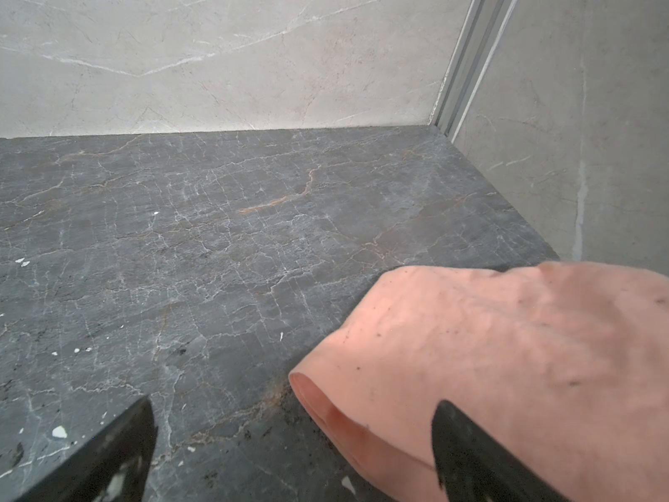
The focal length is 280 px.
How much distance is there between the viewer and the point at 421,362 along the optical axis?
0.520ft

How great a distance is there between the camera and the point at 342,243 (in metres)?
0.263

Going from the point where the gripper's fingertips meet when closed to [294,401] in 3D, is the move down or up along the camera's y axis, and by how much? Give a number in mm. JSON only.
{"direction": "down", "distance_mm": 36}

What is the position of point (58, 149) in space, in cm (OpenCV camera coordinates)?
(-33.9, -11.7, 30.0)

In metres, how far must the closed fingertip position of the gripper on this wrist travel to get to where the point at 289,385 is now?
0.089

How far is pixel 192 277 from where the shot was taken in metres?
0.214

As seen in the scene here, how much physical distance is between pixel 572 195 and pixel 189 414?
0.407m

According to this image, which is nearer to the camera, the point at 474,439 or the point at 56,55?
the point at 474,439

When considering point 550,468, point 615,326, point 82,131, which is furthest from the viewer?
point 82,131

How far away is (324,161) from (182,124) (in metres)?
0.221

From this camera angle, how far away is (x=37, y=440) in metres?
0.132

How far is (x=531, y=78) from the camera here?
0.366 metres

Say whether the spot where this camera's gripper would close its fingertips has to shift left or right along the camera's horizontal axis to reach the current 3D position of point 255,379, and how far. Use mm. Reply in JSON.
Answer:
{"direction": "left", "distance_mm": 36}

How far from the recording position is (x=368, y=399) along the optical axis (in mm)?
155

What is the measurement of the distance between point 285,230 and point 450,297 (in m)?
0.148

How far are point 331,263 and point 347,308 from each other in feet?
0.142

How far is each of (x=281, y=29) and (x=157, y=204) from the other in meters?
0.257

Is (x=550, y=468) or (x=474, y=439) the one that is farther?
(x=550, y=468)

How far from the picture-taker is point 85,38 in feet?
0.959

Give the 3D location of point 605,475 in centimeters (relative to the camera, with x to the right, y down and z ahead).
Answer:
(7.6, 6.0, 9.2)

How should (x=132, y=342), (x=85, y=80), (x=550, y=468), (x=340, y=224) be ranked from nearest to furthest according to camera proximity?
(x=550, y=468), (x=132, y=342), (x=340, y=224), (x=85, y=80)

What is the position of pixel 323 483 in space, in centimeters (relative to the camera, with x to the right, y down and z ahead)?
(-0.6, 11.4, 14.7)

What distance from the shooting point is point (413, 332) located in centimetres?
17.9

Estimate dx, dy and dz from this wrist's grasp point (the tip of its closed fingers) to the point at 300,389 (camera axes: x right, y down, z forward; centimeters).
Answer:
(-0.6, 2.7, 7.2)

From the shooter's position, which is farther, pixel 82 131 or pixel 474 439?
pixel 82 131

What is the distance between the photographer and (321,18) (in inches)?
13.81
